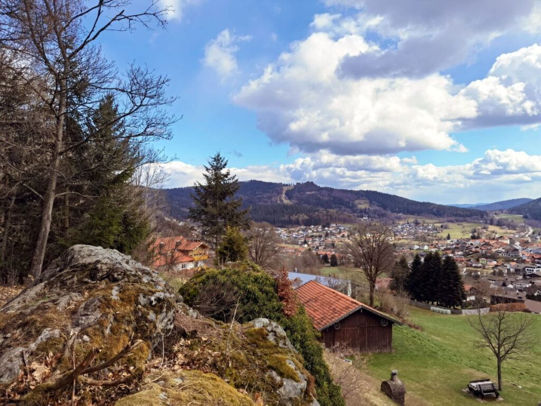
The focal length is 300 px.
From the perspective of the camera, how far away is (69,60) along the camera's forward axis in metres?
9.80

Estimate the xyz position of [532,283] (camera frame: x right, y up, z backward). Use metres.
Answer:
(70.32, -21.64, -79.31)

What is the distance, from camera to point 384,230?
33938 mm

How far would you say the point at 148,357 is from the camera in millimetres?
3547

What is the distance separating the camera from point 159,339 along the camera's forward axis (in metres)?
3.98

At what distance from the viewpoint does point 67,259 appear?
580cm

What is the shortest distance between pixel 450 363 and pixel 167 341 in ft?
70.6

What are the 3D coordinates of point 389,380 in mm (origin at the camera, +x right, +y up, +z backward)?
(5507, -8218, -13648)

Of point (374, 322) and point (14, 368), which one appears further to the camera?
point (374, 322)

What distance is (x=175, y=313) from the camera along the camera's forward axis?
4.70 meters

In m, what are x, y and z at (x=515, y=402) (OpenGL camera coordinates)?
(12.83, -10.40, -15.43)

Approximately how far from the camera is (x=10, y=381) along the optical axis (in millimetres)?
2604

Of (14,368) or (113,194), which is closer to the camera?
(14,368)

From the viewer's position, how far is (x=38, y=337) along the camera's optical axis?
3.13 m

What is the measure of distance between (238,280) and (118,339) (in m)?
5.75

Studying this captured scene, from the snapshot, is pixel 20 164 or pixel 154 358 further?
pixel 20 164

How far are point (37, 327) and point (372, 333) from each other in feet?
65.6

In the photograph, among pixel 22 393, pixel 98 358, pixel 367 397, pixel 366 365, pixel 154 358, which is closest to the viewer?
pixel 22 393

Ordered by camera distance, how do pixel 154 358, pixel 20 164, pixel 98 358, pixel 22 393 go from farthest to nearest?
pixel 20 164, pixel 154 358, pixel 98 358, pixel 22 393

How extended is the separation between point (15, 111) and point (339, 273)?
189 feet

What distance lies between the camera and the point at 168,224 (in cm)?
2950

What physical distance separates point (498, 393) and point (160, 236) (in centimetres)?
2368

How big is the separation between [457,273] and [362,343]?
1478 inches
